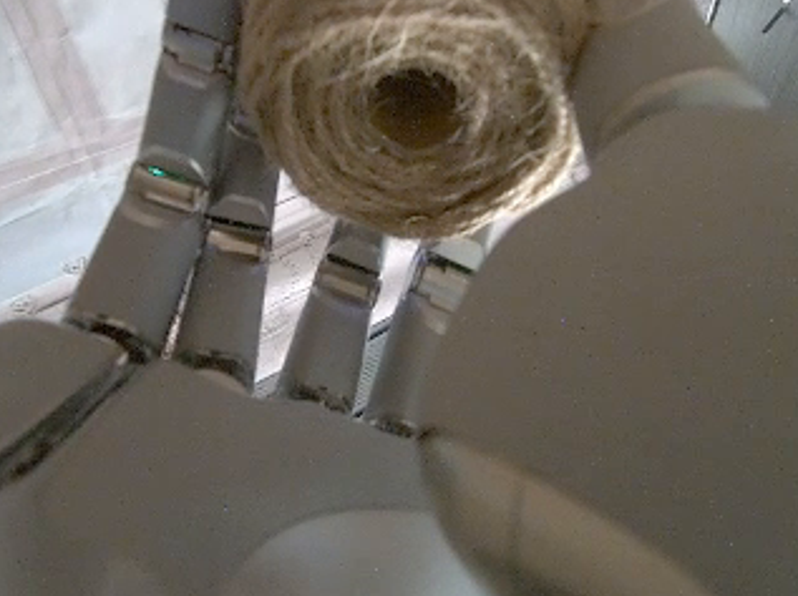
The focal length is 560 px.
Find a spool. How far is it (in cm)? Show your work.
Location: (411, 8)
Endpoints: (245, 16), (585, 16)
Size in the image = 585 − 245 = 340 px
Physical size ≈ 5.5 cm
Depth = focal length × physical size ÷ size in the image = 560 × 5.5 ÷ 340 = 9.1 cm
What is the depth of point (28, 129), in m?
0.456
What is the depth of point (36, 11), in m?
0.419
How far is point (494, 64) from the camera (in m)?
0.088
